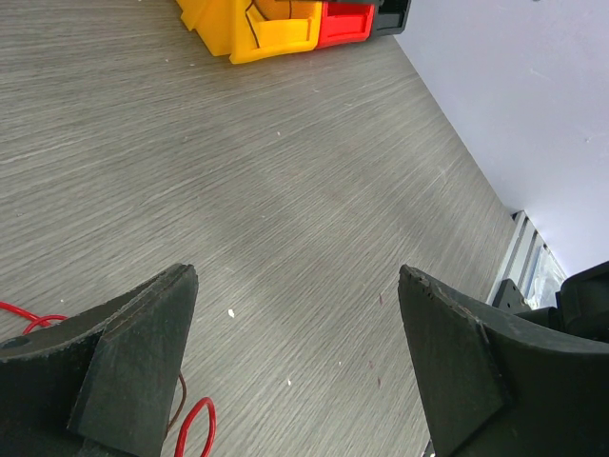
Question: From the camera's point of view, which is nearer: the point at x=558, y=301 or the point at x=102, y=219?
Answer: point at x=102, y=219

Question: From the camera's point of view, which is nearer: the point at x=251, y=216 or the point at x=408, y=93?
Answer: point at x=251, y=216

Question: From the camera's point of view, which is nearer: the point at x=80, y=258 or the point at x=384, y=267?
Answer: point at x=80, y=258

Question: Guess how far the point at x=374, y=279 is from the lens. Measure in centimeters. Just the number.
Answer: 34

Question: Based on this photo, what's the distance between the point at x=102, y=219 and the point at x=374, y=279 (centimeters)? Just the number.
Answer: 23

